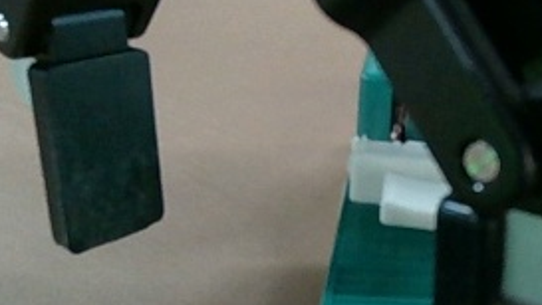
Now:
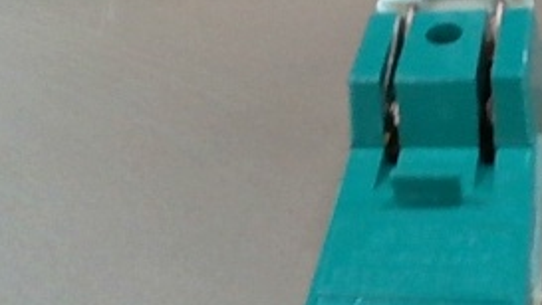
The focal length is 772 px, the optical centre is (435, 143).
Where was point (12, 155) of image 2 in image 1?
out of view
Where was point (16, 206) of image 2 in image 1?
out of view
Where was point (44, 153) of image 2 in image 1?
out of view
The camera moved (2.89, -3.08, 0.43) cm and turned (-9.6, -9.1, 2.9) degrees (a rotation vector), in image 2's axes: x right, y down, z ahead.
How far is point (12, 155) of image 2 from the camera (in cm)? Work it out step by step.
Same point in image 1: out of view, so can't triangulate
Depth ≈ 24.5 cm
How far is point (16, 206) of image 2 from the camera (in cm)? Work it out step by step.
Same point in image 1: out of view, so can't triangulate
Depth ≈ 22.7 cm
